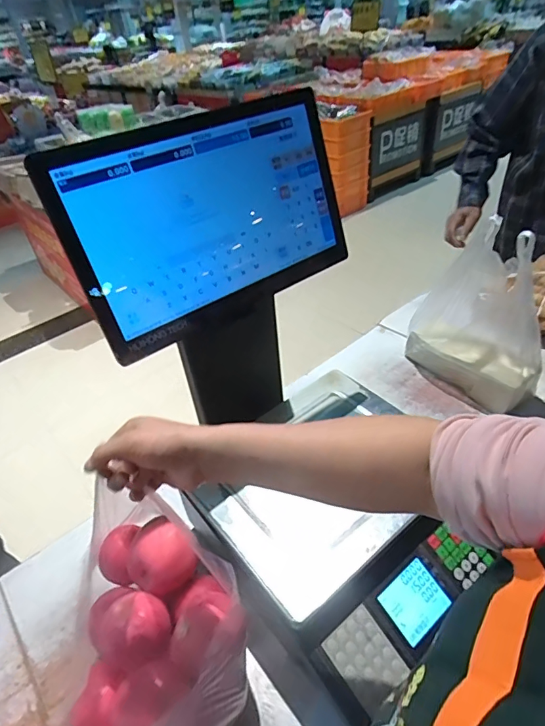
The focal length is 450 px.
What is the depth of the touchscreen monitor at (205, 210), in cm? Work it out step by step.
Opposite edges: (64, 254), (334, 186)
Actual span: about 35.3 cm
Span in the image = sqrt((334 - 64)^2 + (254 - 186)^2) = 278 px
Distance from the camera = focal length * actual span / span in the image = 450 * 35.3 / 278 = 57.1 cm
